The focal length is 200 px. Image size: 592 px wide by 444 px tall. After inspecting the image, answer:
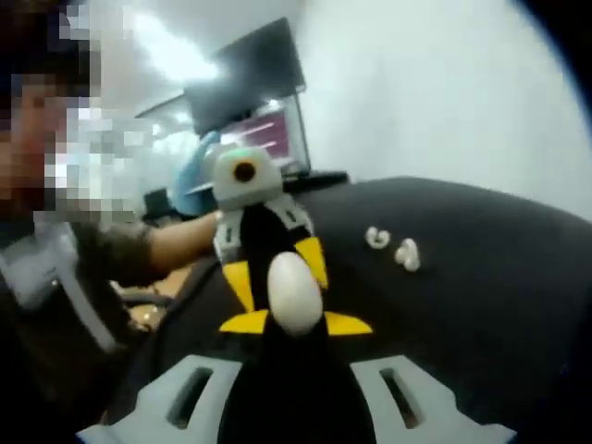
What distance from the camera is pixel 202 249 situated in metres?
0.308

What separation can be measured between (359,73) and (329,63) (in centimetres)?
41.4

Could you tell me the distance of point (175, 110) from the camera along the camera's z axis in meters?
2.166

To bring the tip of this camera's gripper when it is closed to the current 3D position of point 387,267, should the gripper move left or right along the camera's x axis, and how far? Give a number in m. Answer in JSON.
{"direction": "right", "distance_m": 0.073}

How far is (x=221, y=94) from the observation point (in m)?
0.701

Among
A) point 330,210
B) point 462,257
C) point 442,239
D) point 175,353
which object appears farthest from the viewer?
point 330,210

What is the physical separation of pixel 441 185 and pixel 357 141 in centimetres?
73.3

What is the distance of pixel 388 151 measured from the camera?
0.821m

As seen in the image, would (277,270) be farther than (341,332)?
Yes

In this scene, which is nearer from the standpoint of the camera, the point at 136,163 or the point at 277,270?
the point at 277,270

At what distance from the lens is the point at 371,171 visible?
1.034 m

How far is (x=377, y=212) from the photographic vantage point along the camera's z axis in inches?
13.12

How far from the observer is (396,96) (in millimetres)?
609

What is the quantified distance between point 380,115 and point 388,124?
70mm

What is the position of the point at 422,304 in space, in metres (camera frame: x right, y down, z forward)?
(0.089, 0.057, 0.110)

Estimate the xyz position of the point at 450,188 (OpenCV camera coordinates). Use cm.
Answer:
(42.3, -9.8, 41.1)

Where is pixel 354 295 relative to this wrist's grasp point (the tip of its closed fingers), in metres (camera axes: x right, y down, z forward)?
(0.034, 0.001, 0.016)

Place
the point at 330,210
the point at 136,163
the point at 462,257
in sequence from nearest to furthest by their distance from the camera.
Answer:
the point at 462,257, the point at 330,210, the point at 136,163

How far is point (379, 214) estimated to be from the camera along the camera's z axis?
322 millimetres

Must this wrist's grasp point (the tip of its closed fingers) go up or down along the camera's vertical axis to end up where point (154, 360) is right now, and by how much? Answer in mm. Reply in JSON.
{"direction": "down", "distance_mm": 49}

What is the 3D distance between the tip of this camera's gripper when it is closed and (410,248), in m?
0.095

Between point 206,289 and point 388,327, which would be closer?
point 388,327

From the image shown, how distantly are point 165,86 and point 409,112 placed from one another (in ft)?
10.686

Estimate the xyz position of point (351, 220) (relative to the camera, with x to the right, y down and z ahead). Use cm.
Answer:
(9.2, -0.6, 32.1)

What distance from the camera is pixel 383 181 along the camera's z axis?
2.207 feet

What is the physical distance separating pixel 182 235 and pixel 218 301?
7.61 inches
